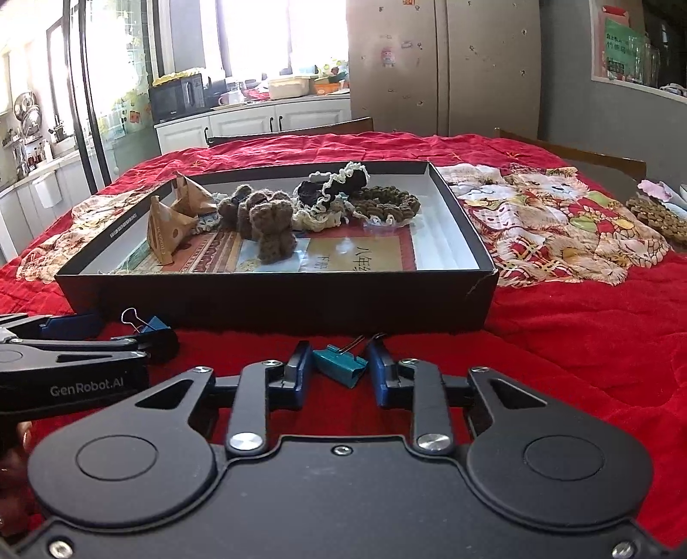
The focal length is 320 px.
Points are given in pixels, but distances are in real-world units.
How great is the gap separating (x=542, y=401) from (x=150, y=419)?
9.3 centimetres

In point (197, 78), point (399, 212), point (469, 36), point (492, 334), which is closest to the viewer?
point (492, 334)

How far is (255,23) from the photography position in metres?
1.735

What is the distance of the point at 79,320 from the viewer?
0.170m

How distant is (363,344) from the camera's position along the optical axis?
0.571 ft

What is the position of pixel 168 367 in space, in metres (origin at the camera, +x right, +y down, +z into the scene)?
(-0.101, 0.057, 0.163)

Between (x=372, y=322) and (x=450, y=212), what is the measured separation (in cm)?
13.3

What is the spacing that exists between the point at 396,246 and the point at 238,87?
211.6 cm

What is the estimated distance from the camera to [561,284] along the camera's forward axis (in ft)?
0.648

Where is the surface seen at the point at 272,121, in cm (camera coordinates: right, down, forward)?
(-40.4, -87.9, 171.2)

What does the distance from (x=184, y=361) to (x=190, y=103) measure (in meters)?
2.079

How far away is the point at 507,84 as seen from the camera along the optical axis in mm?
1133

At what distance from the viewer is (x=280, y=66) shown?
1.911 metres

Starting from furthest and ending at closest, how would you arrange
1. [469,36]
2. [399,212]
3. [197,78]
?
[197,78] > [469,36] > [399,212]

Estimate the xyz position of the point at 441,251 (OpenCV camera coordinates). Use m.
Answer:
(0.074, -0.014, 0.230)

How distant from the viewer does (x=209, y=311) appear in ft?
0.589

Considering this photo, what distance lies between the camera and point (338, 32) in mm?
1711

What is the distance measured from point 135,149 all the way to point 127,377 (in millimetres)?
2320

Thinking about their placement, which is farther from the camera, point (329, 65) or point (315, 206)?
point (329, 65)

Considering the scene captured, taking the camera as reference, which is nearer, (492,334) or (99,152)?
(492,334)

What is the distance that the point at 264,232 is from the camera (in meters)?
0.229

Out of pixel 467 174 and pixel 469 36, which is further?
pixel 469 36

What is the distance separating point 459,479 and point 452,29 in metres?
1.542
